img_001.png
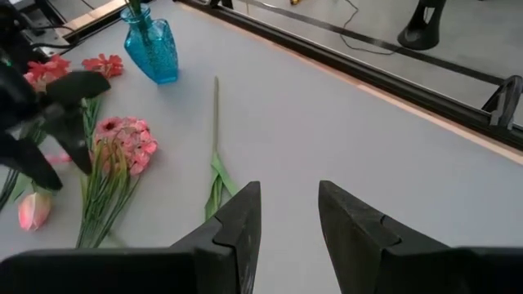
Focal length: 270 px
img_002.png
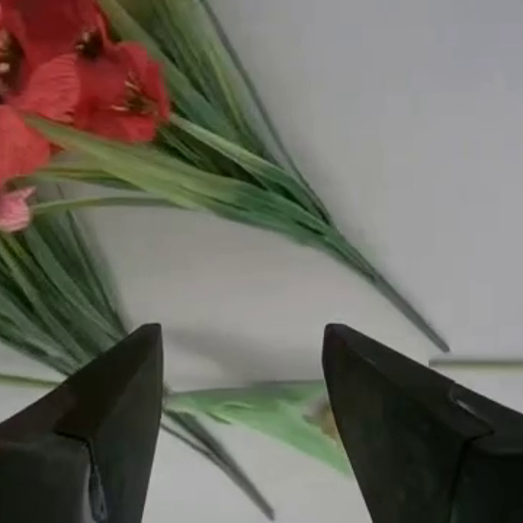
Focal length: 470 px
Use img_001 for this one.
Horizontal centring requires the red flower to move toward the right.
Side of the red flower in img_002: left.
